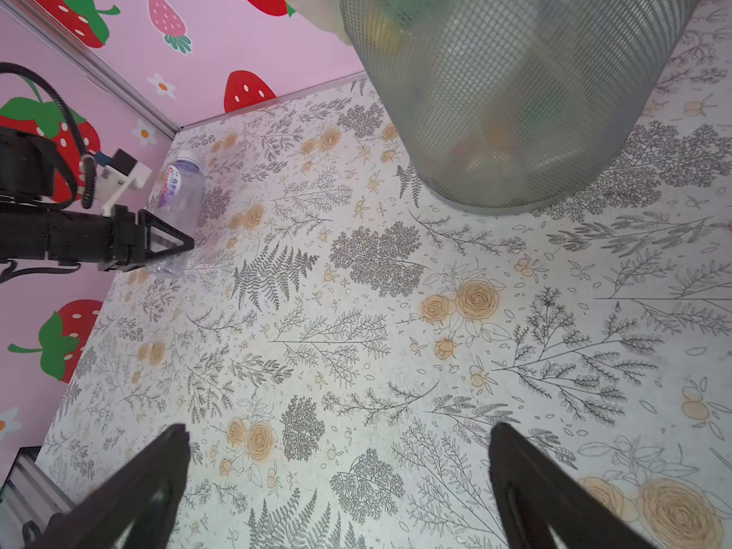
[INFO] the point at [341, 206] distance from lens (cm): 43.1
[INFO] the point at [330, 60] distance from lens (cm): 52.7
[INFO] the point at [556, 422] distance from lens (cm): 26.4
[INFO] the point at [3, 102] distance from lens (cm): 49.8
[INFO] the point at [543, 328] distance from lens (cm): 28.9
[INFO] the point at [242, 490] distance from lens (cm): 34.8
